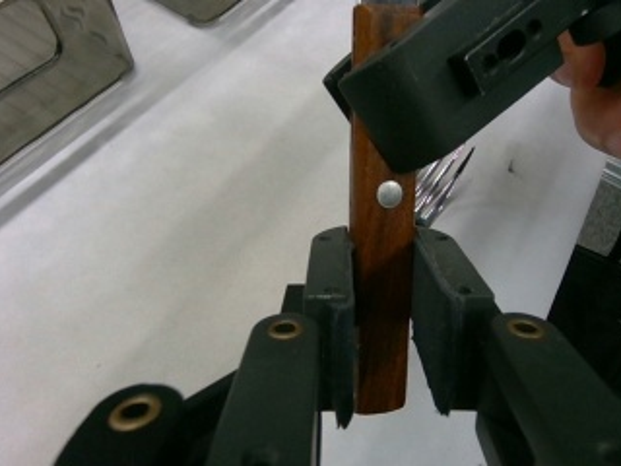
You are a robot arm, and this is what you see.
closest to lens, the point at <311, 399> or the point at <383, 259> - the point at <311, 399>
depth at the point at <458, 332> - 0.068 m
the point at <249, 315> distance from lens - 0.178 m
